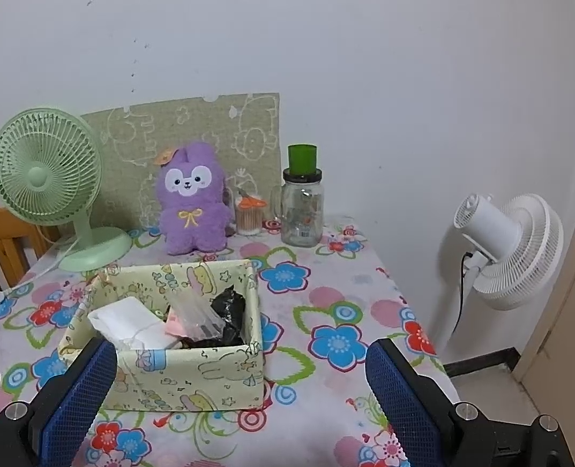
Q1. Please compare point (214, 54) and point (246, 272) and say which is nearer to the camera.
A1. Point (246, 272)

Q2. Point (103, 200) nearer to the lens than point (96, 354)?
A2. No

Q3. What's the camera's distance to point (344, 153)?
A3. About 70.1 cm

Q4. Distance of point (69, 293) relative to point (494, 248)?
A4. About 86.1 cm

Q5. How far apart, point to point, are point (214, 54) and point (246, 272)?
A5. About 45.7 cm

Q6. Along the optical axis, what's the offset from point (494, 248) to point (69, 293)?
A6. About -16.3 cm

